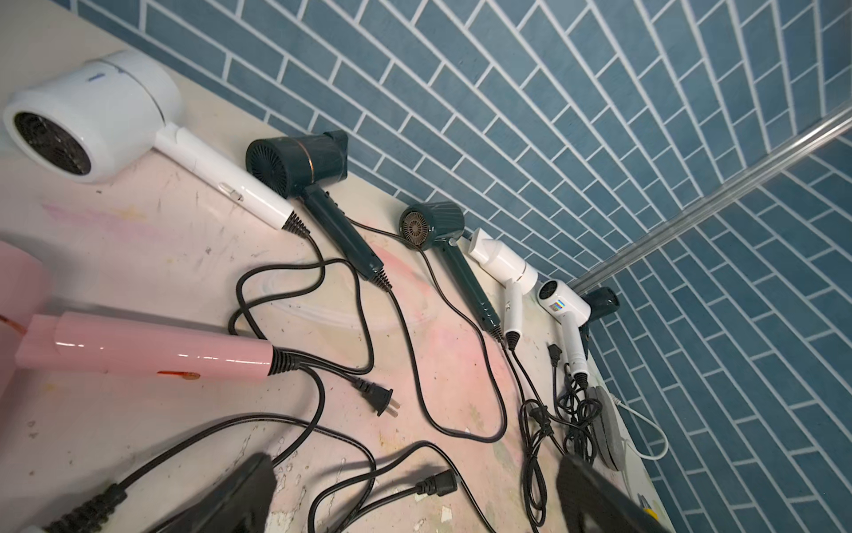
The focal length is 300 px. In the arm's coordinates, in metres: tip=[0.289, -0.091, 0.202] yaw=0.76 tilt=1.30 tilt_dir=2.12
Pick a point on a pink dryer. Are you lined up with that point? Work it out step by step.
Pink dryer: at (138, 356)
Spot straight below the gripper: (248, 527)
Error right in the image ≈ -0.103 m
Error up in the image ≈ 0.073 m
Image right, in the arm's axes = (cos(yaw), sin(yaw)) = (cos(0.76), sin(0.76)) = (0.725, 0.689)
Image up, in the arm's axes = (-sin(yaw), cos(yaw)) = (-0.689, 0.725)
Move = error right × image right + error up × image up = -0.103 × (0.725, 0.689) + 0.073 × (-0.689, 0.725) = (-0.125, -0.018) m
Goal = tip + move = (0.289, -0.091) + (-0.125, -0.018) = (0.164, -0.109) m
Length of the move = √((-0.125)² + (-0.018)²) = 0.126 m
Lined up (within 0.02 m)? 0.126 ≥ 0.02, so no
